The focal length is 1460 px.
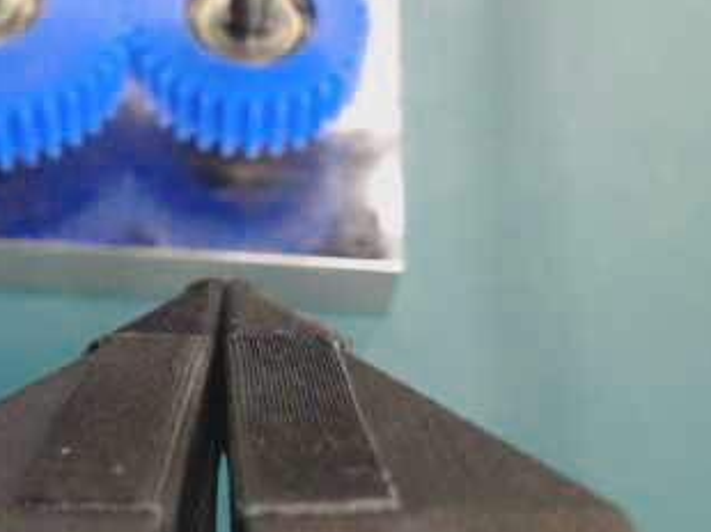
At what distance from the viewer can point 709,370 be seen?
0.402 m

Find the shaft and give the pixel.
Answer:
[248,5]

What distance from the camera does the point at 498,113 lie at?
440mm

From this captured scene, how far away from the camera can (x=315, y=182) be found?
39.6 cm

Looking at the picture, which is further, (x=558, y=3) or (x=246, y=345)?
(x=558, y=3)

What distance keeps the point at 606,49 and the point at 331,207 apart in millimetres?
118

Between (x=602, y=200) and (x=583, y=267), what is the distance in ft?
0.079

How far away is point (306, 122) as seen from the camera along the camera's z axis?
363mm

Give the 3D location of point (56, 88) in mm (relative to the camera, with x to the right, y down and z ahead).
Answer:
(-72, -43, 349)

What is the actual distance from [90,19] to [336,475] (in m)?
0.266

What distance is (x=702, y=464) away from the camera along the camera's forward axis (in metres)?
0.388

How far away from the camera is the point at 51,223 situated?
0.382 metres

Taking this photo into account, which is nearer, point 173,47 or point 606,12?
point 173,47

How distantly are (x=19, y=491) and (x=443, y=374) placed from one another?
284mm

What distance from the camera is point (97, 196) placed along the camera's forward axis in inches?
15.30

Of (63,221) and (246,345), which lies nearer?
(246,345)

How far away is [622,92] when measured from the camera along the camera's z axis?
449 mm

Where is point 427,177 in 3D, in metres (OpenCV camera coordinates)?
(0.021, -0.026, 0.425)
